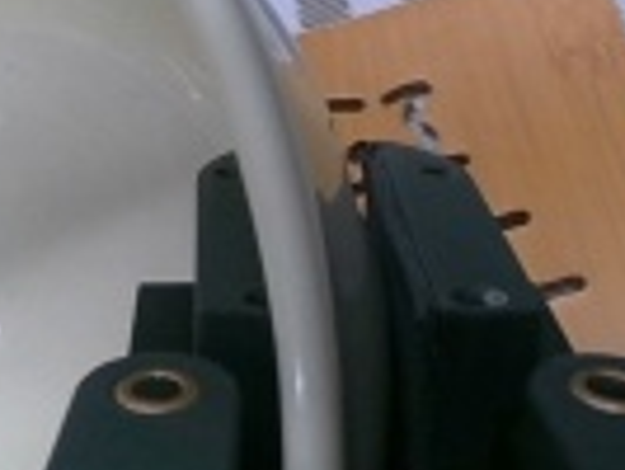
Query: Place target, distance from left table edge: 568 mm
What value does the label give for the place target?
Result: 568 mm
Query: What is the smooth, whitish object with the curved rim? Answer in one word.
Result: Bowl
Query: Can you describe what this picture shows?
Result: A dark gripper is around the rim of a whitish bowl, with a light brown wooden board with slots behind it.
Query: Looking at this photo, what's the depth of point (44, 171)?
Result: Its depth is about 16.8 cm.
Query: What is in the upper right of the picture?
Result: It is a flat, light brown wooden board with dark slots in it.
